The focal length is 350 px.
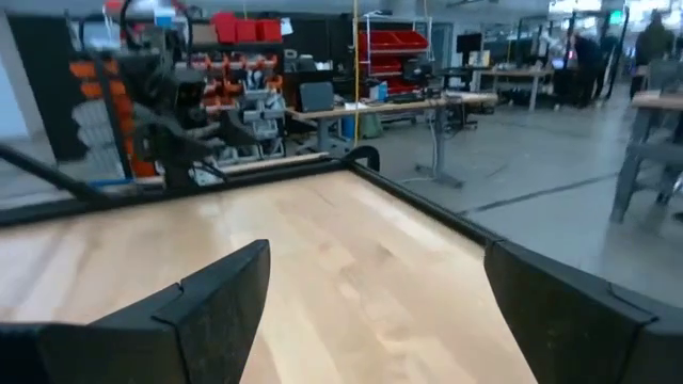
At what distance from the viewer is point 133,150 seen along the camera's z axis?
449 millimetres

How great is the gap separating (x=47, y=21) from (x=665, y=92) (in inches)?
200.07

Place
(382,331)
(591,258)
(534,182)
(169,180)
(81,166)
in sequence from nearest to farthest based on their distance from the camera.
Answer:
(382,331), (169,180), (591,258), (534,182), (81,166)

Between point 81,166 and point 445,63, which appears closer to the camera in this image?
point 81,166

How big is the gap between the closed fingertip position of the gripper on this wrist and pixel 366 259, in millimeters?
340

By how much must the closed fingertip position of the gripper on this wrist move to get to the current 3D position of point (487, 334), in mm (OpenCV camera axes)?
(120, 108, 204)

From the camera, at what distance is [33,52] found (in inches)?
127.76

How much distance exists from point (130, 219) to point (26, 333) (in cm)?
65.6

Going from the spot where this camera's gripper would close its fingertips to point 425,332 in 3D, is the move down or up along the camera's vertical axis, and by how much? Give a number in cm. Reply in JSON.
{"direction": "down", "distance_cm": 10.8}

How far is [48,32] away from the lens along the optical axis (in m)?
3.225

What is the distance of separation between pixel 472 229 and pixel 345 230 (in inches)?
7.13

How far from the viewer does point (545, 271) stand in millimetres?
80

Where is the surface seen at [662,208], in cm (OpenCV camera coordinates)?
(235.4, 9.7, 253.4)

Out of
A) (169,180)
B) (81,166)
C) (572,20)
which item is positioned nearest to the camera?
(169,180)

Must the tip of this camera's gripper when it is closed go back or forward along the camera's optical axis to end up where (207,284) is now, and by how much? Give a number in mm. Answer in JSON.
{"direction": "back", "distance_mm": 36}

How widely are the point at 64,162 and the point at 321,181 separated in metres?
4.039

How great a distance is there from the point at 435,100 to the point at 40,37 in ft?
12.096

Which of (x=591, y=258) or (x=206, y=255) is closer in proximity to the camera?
(x=206, y=255)

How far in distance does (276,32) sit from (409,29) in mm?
3647

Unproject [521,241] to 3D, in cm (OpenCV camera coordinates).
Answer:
(112.3, 29.3, 217.8)

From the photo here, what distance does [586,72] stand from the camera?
203.53 inches

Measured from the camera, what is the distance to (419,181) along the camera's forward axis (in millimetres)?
3255

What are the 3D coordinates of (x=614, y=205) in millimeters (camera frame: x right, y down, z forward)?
(1899, 70, 2406)

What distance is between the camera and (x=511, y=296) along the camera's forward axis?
92 mm

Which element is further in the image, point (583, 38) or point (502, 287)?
point (583, 38)

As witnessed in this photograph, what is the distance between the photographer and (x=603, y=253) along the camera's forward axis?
200.8 cm

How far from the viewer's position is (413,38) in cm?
508.5
